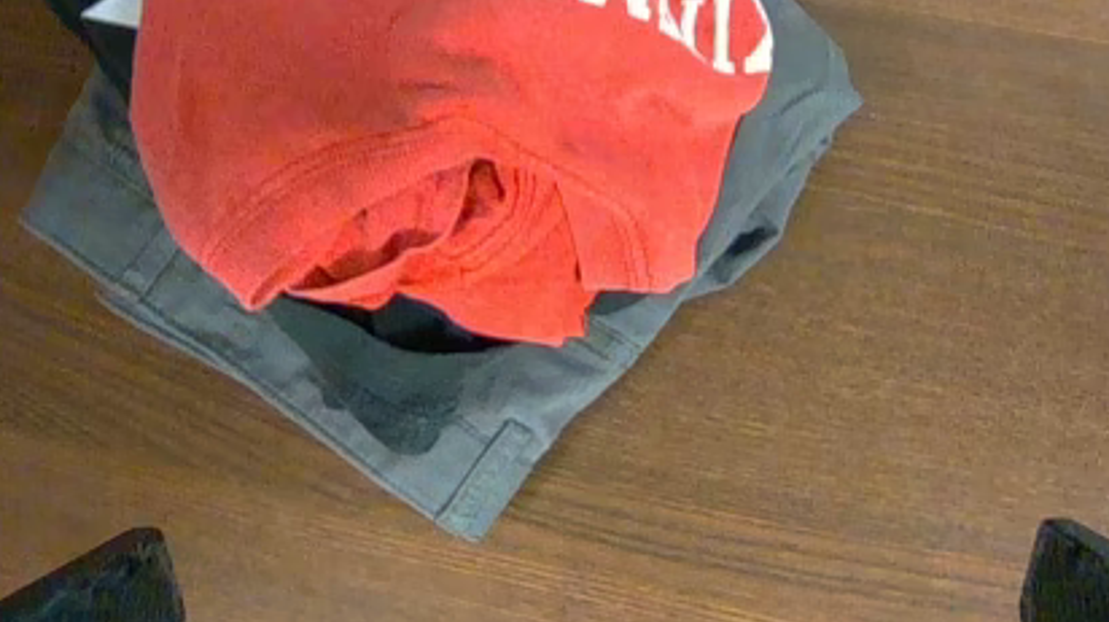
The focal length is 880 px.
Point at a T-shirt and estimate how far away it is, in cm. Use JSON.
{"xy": [453, 57], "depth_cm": 27.3}
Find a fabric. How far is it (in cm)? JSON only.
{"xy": [448, 424], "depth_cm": 33.2}
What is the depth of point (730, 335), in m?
0.377
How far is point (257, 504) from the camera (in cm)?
36.8
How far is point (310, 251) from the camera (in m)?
0.274
